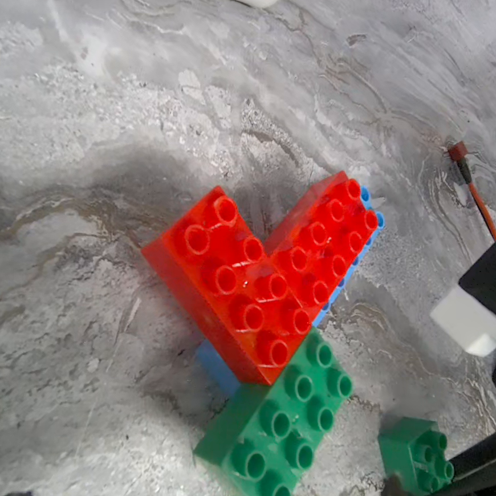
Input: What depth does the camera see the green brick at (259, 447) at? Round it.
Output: 13 centimetres
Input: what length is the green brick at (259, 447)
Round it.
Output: 6 centimetres
